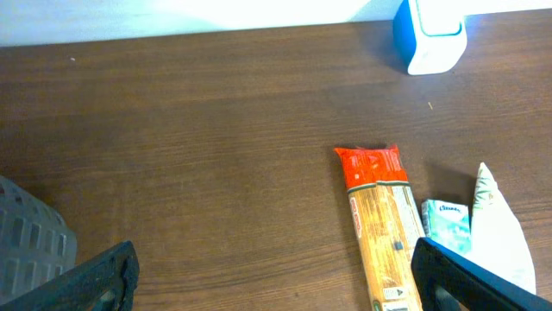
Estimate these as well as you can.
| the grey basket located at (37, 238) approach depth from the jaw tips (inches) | 4.8 |
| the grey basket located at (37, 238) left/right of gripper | left |
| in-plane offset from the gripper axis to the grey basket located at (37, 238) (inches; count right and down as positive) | [-8.5, 4.1] |
